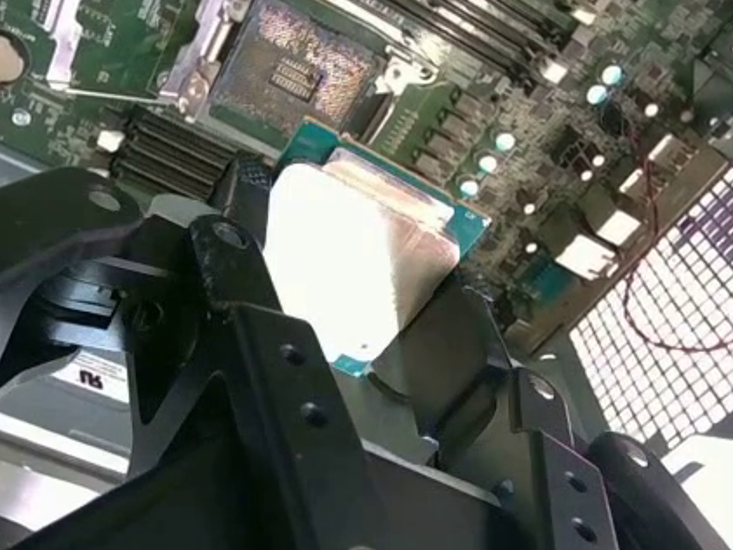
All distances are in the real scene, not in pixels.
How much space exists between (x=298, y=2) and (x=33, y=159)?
0.14 meters

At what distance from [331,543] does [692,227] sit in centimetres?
26.9

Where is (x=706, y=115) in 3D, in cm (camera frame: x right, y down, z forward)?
(14.3, -6.8, 30.6)

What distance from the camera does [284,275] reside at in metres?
0.14

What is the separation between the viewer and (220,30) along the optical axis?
27.0 cm

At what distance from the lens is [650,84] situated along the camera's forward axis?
30.2 cm

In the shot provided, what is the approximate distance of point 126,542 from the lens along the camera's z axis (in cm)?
6.0

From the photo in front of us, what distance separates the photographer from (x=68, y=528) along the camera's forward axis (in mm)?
60

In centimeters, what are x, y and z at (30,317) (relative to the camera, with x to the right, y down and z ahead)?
(-4.8, 0.6, 9.4)

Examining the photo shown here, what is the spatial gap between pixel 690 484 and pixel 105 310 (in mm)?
218

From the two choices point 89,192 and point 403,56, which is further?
point 403,56

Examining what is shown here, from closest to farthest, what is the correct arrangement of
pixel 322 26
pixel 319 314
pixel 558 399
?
pixel 558 399
pixel 319 314
pixel 322 26

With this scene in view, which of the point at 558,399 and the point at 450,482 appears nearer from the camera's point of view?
the point at 450,482

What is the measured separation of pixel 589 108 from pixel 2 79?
25.0cm

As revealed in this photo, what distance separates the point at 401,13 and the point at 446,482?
8.96 inches

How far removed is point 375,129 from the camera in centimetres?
30.1

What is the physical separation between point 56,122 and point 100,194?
22.5 cm

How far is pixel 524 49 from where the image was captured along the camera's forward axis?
286mm

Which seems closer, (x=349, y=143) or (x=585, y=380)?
(x=349, y=143)

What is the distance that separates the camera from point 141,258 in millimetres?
102

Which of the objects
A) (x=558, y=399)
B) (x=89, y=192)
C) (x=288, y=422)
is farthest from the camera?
(x=558, y=399)

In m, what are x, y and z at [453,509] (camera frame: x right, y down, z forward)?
(0.011, 0.029, 0.087)

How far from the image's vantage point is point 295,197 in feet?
0.44
